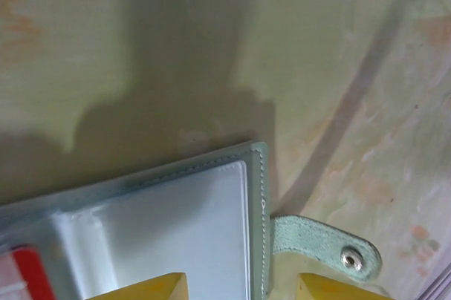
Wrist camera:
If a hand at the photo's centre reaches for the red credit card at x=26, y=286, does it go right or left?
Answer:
left
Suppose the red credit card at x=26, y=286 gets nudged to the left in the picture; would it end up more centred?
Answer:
no
